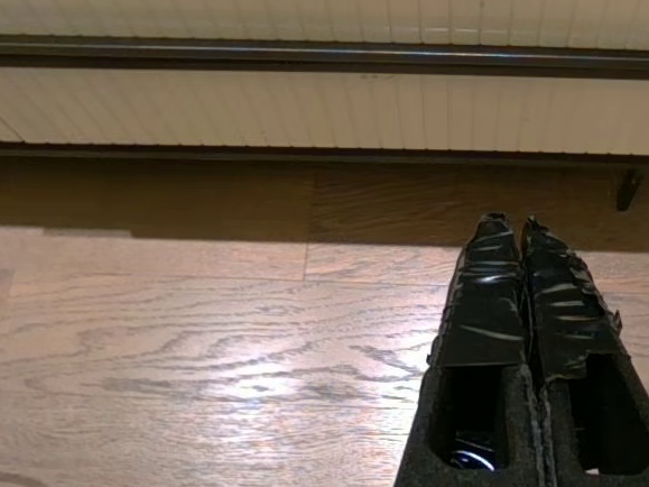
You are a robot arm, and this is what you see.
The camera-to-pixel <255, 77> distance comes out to 594 millimetres.
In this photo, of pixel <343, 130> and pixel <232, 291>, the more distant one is pixel <232, 291>.
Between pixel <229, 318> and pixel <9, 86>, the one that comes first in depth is pixel <9, 86>.
